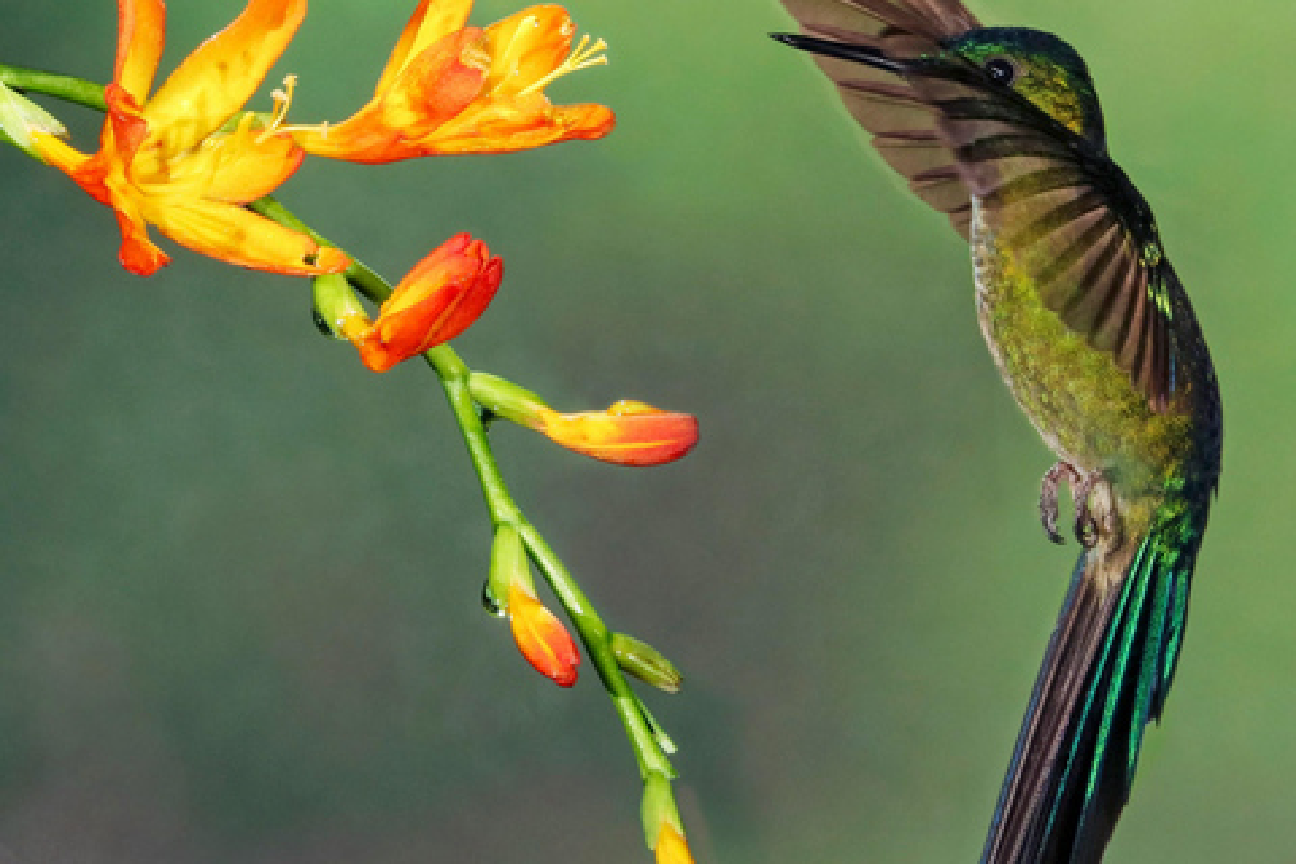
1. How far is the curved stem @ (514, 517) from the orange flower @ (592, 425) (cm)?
1.1 centimetres
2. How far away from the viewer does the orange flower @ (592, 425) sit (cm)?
20.7 centimetres
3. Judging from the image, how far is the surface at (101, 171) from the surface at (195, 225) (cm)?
0.9 centimetres
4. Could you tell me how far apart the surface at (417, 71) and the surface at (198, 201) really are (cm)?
2.1 centimetres
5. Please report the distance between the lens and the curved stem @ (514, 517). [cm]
20.4 centimetres
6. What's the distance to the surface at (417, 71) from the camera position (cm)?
18.8 centimetres
